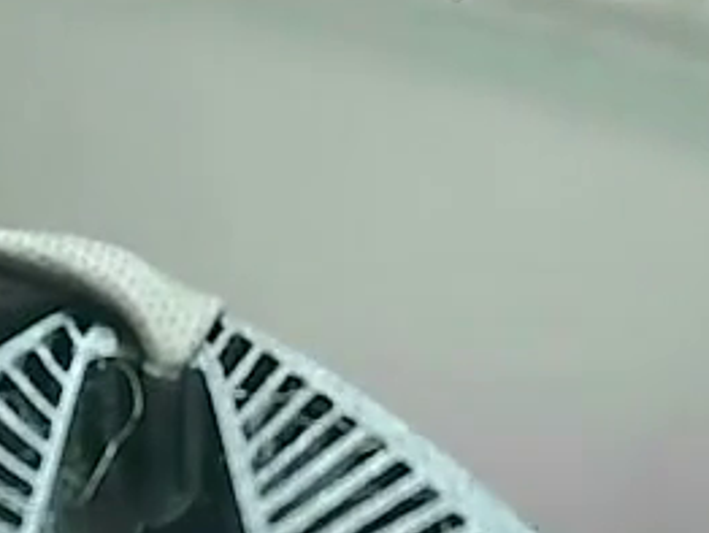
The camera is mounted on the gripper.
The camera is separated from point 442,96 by 37.6 cm.
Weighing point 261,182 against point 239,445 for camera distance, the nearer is point 239,445.
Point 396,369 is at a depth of 46.1 cm.
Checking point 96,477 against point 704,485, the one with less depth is point 96,477.
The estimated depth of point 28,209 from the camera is 39.7 cm.
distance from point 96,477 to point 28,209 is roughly 29.6 cm
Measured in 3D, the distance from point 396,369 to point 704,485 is 13.9 cm.
